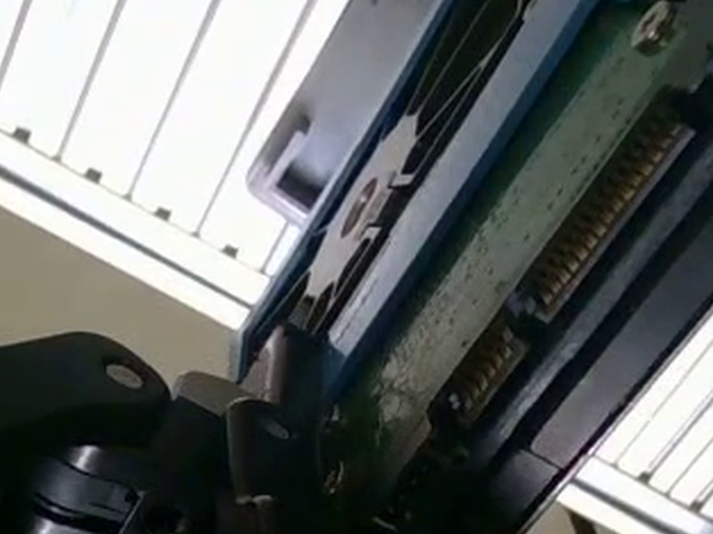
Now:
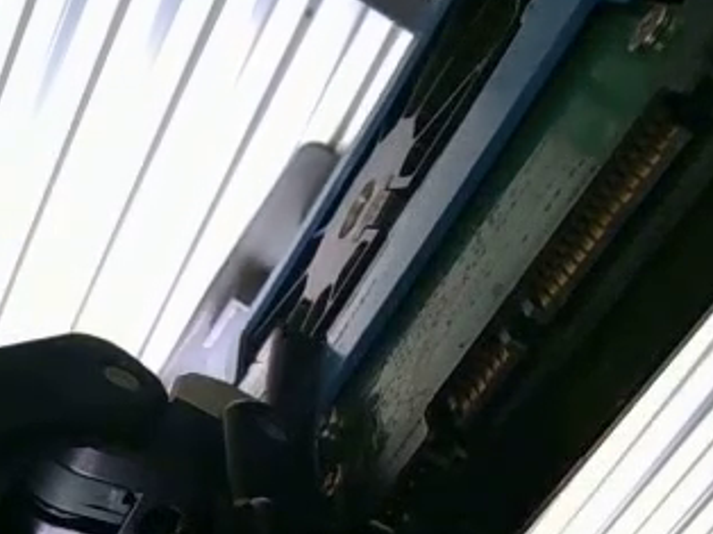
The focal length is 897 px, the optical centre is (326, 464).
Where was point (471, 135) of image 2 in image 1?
moved
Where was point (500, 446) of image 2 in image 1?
moved
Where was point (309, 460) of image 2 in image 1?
on the gripper
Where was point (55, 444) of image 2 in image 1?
on the gripper
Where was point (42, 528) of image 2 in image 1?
on the gripper
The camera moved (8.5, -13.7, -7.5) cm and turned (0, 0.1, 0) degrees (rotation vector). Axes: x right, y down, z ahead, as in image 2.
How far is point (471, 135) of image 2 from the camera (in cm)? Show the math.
Match in image 1: it moved, so can't triangulate
Depth ≈ 12.3 cm
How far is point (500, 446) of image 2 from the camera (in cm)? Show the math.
Match in image 1: it moved, so can't triangulate
Depth ≈ 10.6 cm
